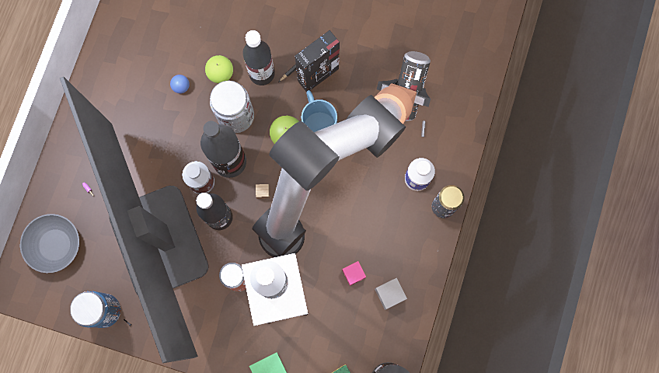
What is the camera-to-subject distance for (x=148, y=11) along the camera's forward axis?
1.928 m

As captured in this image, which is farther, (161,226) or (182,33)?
(182,33)

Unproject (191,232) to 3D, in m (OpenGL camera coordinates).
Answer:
(-0.307, -0.103, -1.825)

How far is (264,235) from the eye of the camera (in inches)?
66.76

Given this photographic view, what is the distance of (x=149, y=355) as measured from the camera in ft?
5.861

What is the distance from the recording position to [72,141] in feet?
6.141

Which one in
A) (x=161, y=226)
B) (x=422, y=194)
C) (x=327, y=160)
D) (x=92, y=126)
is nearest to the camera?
(x=327, y=160)

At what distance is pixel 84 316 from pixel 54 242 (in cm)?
23.9

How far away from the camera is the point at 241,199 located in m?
1.848

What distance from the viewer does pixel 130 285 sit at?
1814 millimetres

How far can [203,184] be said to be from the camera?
5.793 feet

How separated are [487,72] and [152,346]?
976 millimetres

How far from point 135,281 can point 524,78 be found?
1.771 meters

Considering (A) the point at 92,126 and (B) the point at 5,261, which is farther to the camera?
(B) the point at 5,261

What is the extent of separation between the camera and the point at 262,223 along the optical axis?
5.539ft

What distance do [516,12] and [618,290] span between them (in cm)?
122.9

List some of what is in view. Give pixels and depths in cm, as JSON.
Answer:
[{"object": "bottle", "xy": [258, 59], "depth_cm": 174.1}, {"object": "mug", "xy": [319, 113], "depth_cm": 188.0}]

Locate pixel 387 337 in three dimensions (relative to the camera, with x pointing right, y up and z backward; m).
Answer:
(0.127, -0.330, -1.794)
